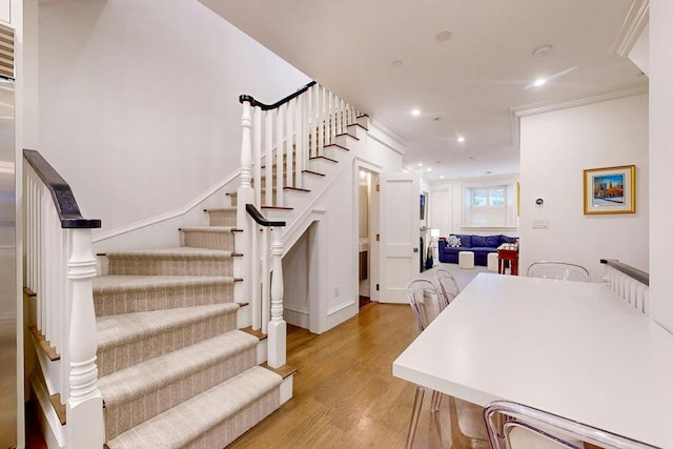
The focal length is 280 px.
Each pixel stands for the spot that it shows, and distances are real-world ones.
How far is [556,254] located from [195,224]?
4.09 m

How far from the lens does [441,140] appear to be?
5098mm

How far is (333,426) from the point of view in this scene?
1710mm

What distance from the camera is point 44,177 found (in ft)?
4.17

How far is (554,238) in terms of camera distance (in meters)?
3.34

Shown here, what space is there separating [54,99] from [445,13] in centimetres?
280

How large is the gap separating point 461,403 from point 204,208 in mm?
2815

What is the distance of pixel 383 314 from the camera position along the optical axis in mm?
3809

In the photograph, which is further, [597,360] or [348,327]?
[348,327]

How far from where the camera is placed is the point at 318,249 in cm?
315

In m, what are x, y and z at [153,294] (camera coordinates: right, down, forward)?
(-1.21, 0.47, 1.86)

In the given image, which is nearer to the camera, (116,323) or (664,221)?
(664,221)

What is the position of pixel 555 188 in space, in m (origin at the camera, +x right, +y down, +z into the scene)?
(2.60, -0.42, 3.34)

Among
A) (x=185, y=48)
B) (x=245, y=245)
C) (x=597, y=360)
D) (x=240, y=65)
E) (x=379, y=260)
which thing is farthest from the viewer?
(x=379, y=260)

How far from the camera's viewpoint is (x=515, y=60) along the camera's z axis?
250 centimetres

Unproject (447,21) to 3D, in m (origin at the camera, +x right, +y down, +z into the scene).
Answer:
(0.80, -1.46, 2.02)

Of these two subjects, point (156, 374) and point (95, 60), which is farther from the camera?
point (95, 60)

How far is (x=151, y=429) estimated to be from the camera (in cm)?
135

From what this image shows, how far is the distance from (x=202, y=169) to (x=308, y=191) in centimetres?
113

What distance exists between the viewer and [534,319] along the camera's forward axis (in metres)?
1.35

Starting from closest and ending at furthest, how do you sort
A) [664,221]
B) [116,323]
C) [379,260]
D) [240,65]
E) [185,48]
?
[664,221], [116,323], [185,48], [240,65], [379,260]

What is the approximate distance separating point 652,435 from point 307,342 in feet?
8.65

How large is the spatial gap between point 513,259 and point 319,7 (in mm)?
4819
